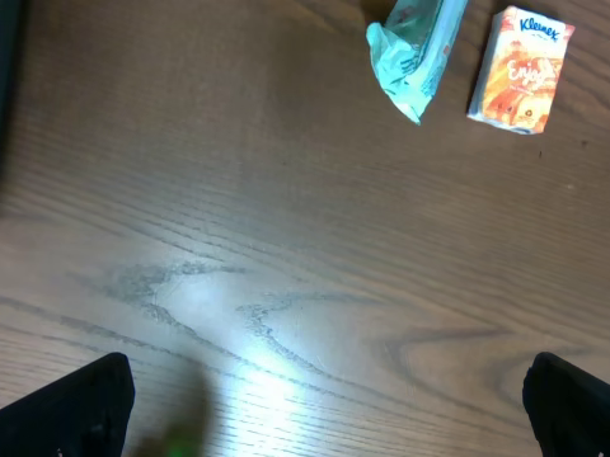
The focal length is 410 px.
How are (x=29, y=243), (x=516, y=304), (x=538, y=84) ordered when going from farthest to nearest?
(x=516, y=304) → (x=29, y=243) → (x=538, y=84)

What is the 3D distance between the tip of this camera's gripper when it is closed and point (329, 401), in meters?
0.265

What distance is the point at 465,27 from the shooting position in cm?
29.1

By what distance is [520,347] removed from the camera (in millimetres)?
340

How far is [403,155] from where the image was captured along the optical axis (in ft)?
1.001

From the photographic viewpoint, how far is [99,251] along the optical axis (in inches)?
11.93

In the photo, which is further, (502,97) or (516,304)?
(516,304)

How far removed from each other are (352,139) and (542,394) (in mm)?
238

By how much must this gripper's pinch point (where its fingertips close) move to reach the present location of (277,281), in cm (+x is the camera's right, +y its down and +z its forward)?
(-2.5, 0.6, 22.1)

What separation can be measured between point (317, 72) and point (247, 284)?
0.534 ft

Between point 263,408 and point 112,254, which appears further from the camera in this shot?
point 263,408

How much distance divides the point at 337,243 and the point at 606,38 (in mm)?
258

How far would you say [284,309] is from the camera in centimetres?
32.0

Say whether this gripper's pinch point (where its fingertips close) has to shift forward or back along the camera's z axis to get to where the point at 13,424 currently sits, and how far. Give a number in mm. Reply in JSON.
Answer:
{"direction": "back", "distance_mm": 31}

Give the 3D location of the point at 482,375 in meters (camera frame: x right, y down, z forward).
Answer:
(0.151, 0.125, 0.342)

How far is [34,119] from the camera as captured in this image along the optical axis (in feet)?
0.935

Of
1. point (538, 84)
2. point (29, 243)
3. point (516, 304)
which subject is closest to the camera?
point (538, 84)

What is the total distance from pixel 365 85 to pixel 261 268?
0.154 meters

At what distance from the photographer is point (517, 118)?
0.279 m

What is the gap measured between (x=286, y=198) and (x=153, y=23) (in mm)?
147

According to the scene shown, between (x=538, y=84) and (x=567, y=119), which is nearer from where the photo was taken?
(x=538, y=84)

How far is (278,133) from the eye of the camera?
0.974 feet

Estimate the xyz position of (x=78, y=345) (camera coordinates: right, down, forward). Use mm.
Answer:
(-168, 87, 314)

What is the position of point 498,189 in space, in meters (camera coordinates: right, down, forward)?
(0.152, -0.030, 0.315)

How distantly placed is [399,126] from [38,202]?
261mm

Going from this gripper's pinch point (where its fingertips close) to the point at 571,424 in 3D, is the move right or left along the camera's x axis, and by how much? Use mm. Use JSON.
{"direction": "right", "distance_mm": 47}

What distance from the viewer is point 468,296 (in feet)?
1.078
